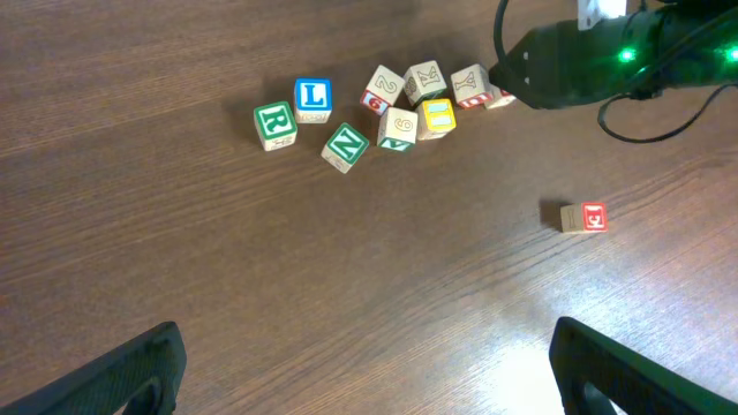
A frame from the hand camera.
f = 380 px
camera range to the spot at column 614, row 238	43.1cm.
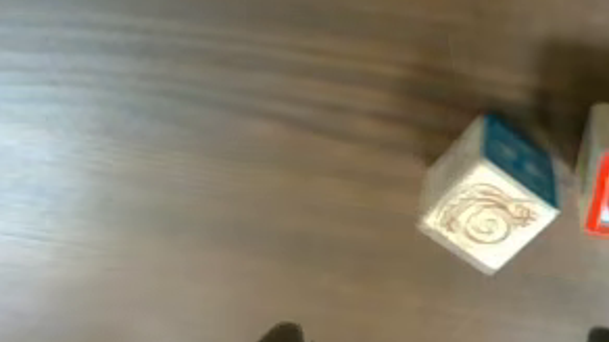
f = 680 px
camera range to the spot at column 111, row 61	25.6cm.
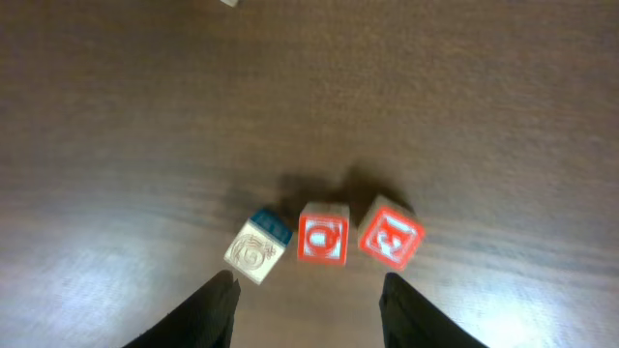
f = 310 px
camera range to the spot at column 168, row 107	22.6cm.
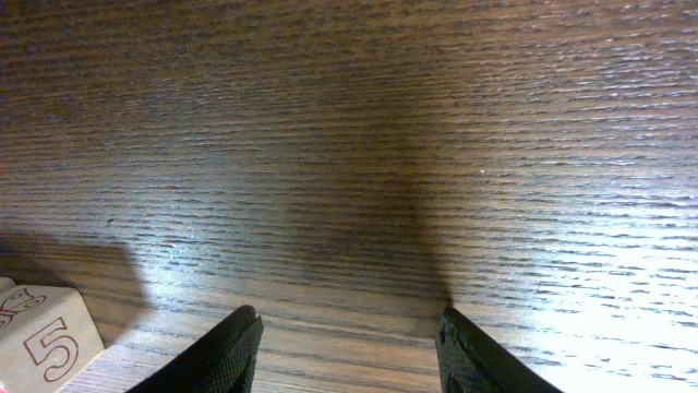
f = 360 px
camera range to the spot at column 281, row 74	8.3cm.
